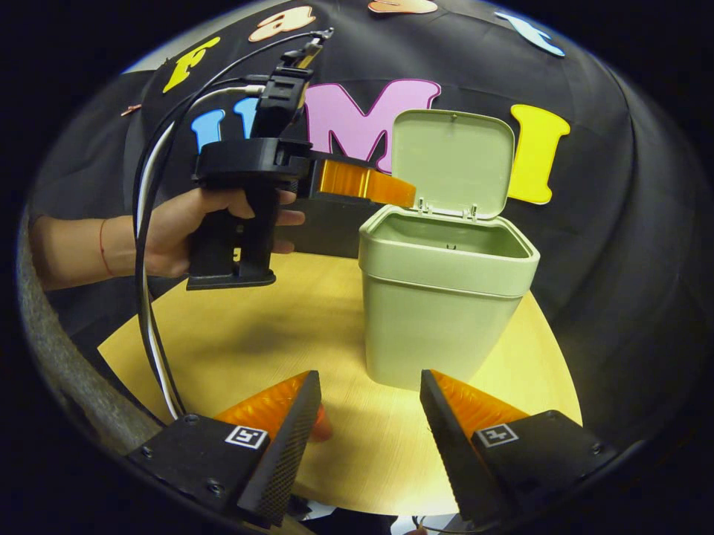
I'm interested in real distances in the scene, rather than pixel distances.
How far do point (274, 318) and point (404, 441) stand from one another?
1.308 feet

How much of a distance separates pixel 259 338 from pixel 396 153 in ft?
1.55

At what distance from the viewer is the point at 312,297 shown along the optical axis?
590 millimetres

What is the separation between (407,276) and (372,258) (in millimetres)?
41

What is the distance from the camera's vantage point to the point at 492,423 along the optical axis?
6.8 cm

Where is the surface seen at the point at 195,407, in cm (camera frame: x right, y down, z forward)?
(-28.7, 27.1, 27.1)

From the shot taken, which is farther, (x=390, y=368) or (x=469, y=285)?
(x=390, y=368)

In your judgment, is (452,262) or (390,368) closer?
(452,262)

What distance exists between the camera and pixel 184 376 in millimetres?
330

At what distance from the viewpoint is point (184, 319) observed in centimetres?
49.3

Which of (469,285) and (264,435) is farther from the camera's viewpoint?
(469,285)

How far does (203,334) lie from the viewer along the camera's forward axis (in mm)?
448

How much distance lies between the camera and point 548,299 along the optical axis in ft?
1.92

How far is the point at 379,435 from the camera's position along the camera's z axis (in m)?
0.26

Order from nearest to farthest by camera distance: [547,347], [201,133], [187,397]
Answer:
[187,397], [547,347], [201,133]

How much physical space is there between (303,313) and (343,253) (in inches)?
12.16

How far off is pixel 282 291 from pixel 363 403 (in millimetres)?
403

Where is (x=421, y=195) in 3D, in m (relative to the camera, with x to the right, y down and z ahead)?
(0.103, -0.135, 0.362)

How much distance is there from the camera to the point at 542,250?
0.51 metres

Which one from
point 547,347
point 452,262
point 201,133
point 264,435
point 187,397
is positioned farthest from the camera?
point 201,133

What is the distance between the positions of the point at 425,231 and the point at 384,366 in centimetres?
26.0

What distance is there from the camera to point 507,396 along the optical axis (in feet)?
0.95

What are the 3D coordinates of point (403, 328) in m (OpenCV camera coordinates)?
(0.055, 0.081, 0.270)
